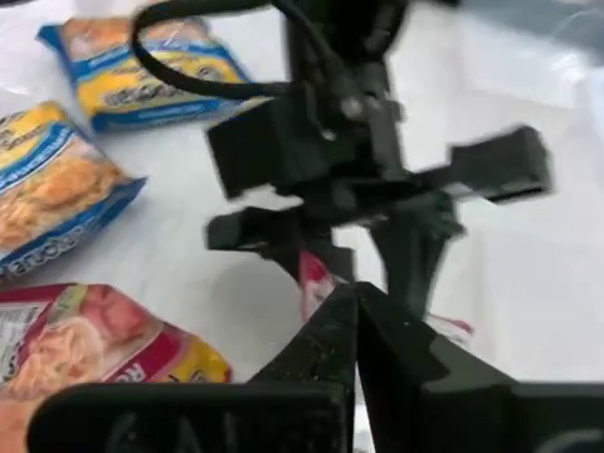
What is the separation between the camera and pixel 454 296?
30.9cm

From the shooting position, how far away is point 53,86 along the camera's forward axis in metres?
0.342

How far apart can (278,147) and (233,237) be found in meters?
0.086

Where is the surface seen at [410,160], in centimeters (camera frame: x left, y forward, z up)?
(-10.0, 37.4, 6.1)

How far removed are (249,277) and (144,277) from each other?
2.76 inches

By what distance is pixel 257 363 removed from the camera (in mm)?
258

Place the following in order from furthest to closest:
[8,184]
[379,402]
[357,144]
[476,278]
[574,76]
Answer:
[574,76] > [476,278] > [8,184] > [357,144] > [379,402]

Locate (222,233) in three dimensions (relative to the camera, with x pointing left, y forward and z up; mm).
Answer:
(45, 234, -4)

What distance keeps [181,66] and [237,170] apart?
21.5 cm

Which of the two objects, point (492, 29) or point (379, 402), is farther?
point (492, 29)

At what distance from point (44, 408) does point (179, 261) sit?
0.255 metres

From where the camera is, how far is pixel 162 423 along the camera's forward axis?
0.036 meters

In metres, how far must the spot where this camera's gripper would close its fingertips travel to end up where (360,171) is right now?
0.090

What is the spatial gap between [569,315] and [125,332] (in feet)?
1.066

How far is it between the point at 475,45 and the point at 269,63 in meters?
0.269

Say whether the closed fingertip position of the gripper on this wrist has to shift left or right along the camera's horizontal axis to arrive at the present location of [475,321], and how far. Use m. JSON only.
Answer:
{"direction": "right", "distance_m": 0.117}

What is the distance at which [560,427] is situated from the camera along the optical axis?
0.034 metres

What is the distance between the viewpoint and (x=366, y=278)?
303mm

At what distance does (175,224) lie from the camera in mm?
298

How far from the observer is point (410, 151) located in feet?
1.247

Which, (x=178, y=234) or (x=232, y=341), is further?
(x=178, y=234)

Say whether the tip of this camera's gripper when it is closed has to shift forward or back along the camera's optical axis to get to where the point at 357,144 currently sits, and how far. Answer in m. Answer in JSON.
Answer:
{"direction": "forward", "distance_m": 0.068}

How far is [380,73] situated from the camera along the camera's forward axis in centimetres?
20.6

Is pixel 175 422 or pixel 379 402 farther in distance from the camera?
pixel 379 402

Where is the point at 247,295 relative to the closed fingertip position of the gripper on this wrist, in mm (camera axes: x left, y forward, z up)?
(50, 171, -28)

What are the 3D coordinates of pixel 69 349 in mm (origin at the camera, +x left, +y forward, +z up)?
(106, 187, -56)

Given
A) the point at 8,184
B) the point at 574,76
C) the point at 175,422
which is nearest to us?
the point at 175,422
